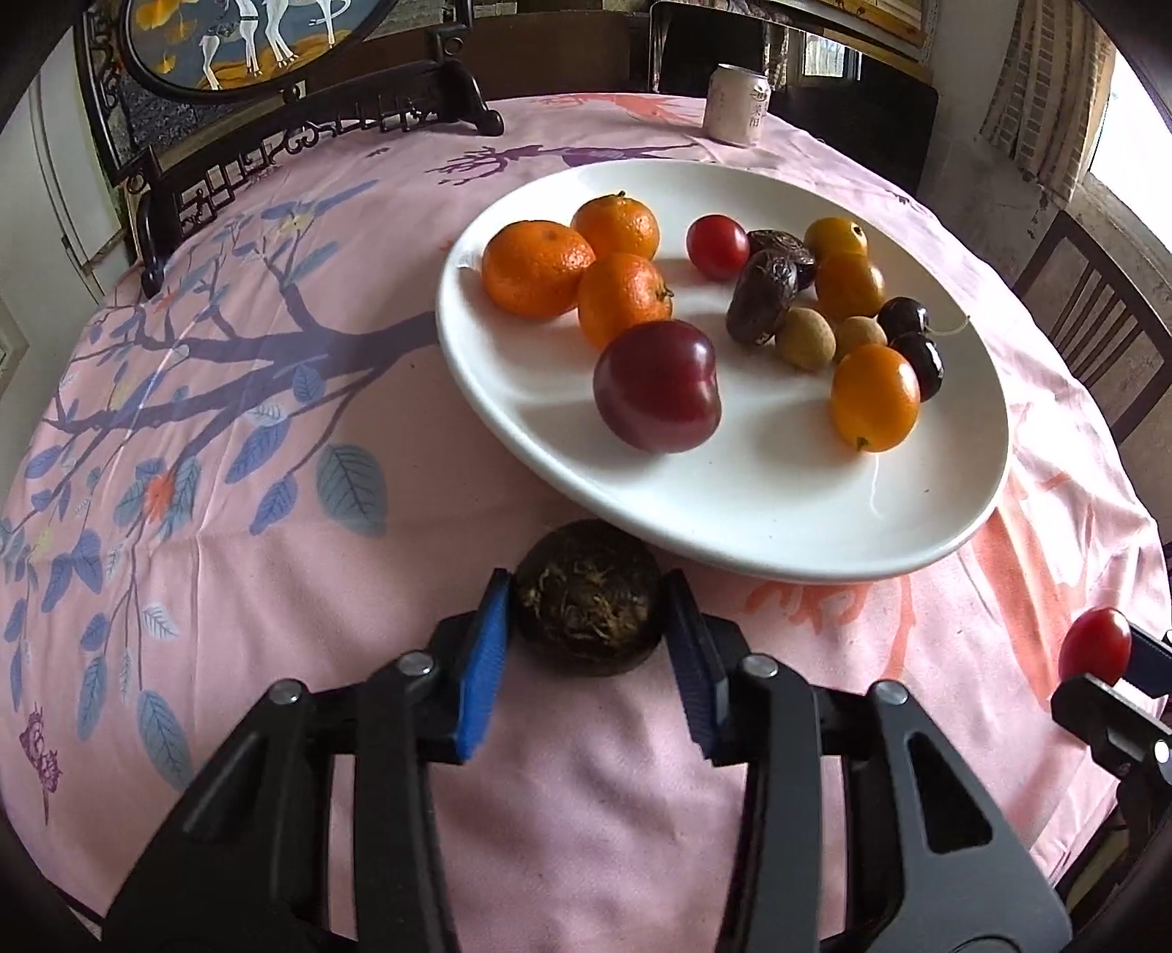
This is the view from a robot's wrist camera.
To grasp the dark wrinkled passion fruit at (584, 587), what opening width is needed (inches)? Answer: 1.4
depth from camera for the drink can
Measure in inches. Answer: 12.4
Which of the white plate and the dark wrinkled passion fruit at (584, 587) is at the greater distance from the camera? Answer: white plate
